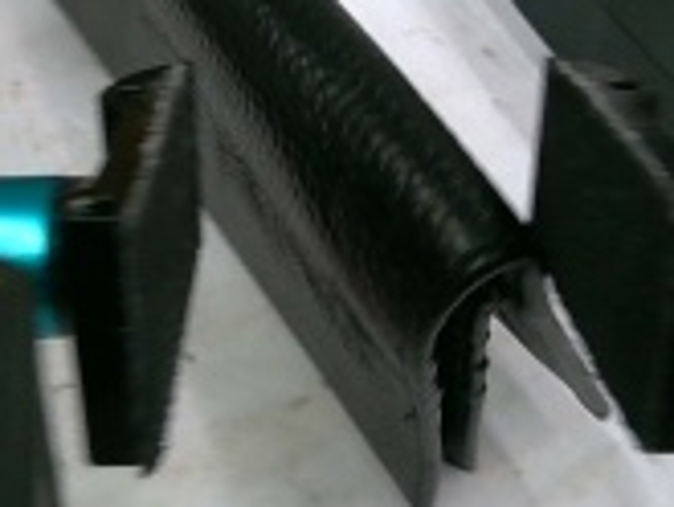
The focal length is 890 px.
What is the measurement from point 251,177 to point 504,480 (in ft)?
0.26

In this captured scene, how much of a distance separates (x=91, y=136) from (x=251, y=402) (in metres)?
0.09

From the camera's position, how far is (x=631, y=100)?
3.94 inches

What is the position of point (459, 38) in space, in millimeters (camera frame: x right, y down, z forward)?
(36, -63, 259)

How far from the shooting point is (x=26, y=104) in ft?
0.81

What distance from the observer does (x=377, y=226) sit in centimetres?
12.7

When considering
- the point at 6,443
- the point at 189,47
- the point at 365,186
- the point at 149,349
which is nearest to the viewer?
the point at 6,443

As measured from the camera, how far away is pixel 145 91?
10.4cm

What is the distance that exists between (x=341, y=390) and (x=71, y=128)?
0.11 metres

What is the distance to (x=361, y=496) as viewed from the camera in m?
0.18

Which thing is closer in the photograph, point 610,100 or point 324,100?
point 610,100

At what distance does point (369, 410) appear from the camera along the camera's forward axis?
17.7 centimetres

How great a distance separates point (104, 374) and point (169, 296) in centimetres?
1.2

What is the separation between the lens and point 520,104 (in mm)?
244

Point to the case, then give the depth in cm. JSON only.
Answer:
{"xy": [251, 38], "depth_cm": 15.0}

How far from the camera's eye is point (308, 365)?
20.0 cm

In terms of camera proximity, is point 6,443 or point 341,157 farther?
point 341,157

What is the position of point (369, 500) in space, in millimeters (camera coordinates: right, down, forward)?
(6, 49, 183)
